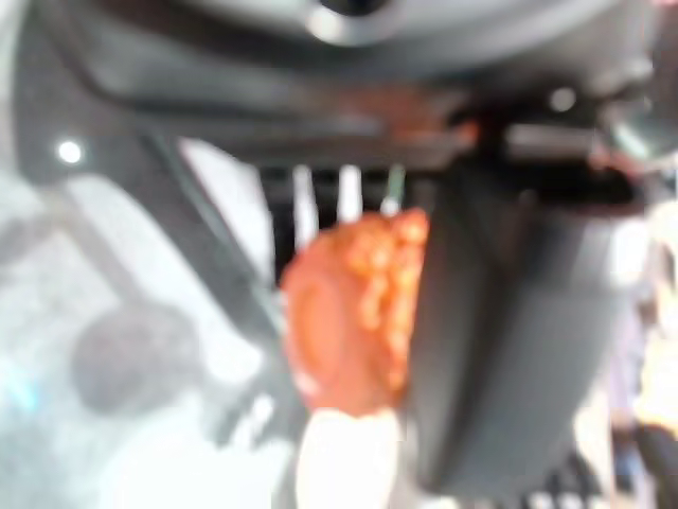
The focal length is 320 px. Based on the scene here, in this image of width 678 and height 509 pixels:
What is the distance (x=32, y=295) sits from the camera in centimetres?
22.8

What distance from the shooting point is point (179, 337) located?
0.303 metres

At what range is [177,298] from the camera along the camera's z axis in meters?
0.306

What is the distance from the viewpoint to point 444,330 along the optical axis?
0.212ft

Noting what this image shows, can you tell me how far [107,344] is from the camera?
259 millimetres

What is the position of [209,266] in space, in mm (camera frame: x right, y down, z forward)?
(-151, 0, 333)

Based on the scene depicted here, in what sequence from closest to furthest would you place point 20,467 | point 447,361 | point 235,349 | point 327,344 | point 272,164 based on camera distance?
1. point 447,361
2. point 272,164
3. point 327,344
4. point 20,467
5. point 235,349

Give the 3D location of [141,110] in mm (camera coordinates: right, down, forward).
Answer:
(-36, -26, 53)

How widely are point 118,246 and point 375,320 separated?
10.58 inches

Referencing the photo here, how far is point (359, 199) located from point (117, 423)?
0.273 metres

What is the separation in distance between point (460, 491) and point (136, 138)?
0.361 meters

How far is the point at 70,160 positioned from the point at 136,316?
0.136 m

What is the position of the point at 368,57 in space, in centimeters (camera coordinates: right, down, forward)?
(0.2, -2.7, 4.1)

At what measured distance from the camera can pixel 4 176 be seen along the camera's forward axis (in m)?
0.224

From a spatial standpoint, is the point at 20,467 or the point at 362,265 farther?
the point at 20,467

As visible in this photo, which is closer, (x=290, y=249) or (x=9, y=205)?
(x=290, y=249)

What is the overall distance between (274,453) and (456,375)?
37.1 cm

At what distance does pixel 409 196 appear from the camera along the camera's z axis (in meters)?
0.136

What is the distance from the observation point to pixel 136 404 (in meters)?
0.268

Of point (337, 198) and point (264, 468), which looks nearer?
point (337, 198)

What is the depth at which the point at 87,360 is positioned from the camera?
0.248 meters

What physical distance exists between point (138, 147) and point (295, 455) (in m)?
0.360

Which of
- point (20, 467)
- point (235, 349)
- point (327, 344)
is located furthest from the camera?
point (235, 349)
